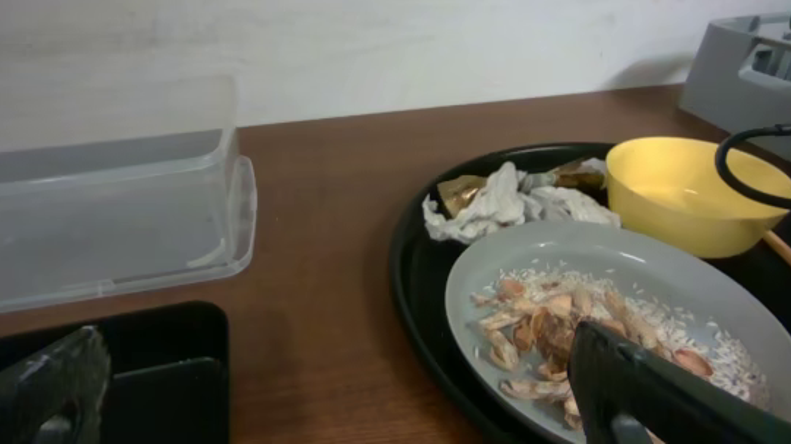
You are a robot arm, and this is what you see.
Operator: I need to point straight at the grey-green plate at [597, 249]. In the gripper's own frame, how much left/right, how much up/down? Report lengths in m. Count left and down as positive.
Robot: -0.187, 0.125
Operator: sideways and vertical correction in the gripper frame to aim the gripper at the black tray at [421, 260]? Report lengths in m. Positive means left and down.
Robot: -0.060, 0.142
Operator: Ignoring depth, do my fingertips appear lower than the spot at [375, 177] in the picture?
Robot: yes
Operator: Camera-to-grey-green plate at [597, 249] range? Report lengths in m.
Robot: 0.348
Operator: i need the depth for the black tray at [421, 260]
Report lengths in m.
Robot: 0.363
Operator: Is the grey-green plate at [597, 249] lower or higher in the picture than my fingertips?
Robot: higher
